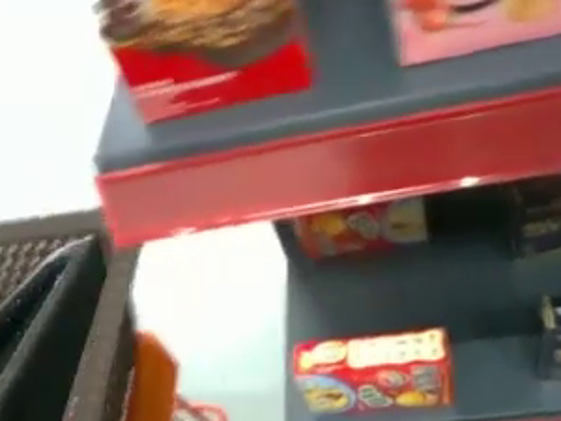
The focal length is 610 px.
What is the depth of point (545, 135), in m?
0.276
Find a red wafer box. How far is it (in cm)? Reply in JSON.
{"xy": [382, 373], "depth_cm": 61.7}
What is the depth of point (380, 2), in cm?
33.5
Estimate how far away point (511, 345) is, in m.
0.684
